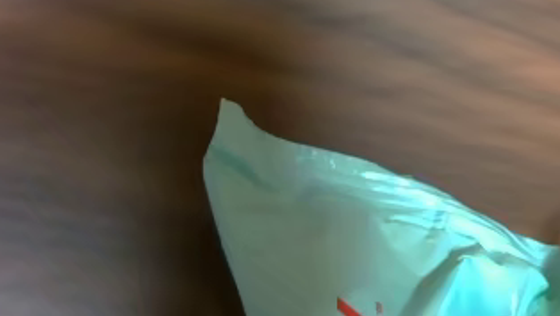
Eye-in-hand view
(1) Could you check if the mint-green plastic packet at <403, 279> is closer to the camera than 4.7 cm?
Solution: no
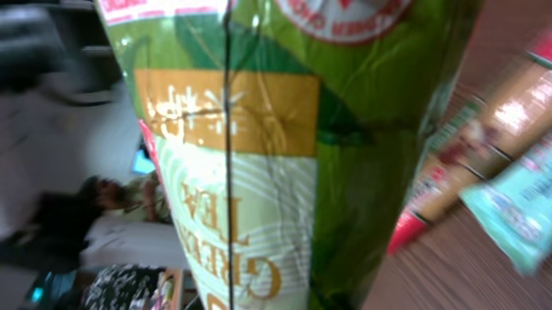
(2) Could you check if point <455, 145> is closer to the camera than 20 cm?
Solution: no
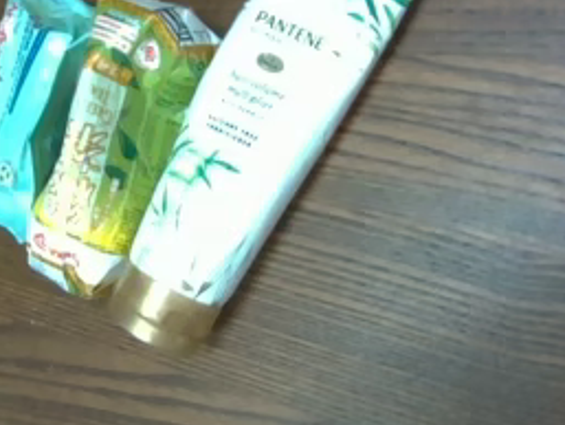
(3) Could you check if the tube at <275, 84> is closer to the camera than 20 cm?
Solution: no
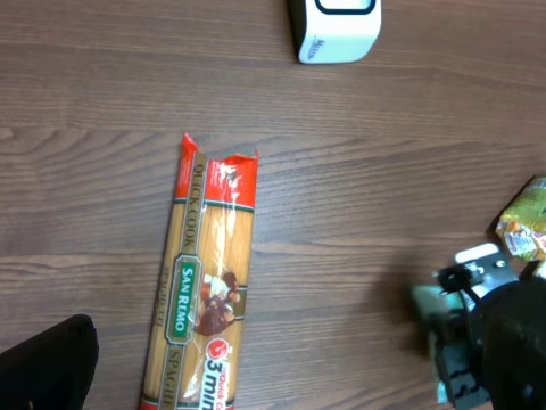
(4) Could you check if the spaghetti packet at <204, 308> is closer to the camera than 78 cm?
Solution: yes
